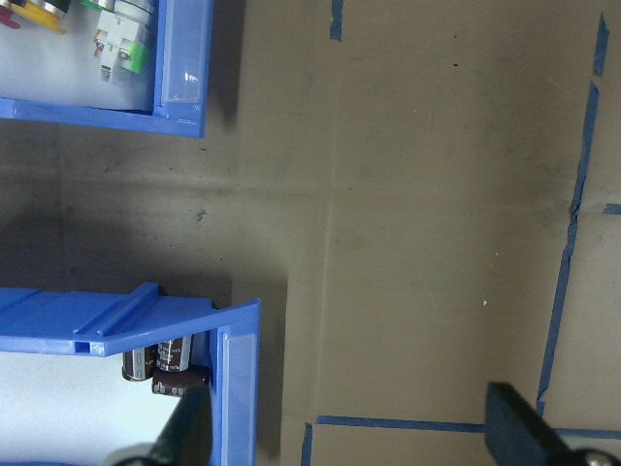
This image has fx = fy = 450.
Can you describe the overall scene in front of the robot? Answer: A brown, cardboard-like surface is marked with strips of blue tape. Two blue plastic bins sit on the left, the upper one holding parts with coloured pieces and the lower one holding a few dark cylinders that look like batteries. Two dark gripper fingers are visible along the bottom edge.
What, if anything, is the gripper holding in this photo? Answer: Nothing
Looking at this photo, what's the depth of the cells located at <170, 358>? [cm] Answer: approx. 39.6 cm
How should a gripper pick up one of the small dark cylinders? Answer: Gently pinch it across its curved sides, avoiding the bin walls
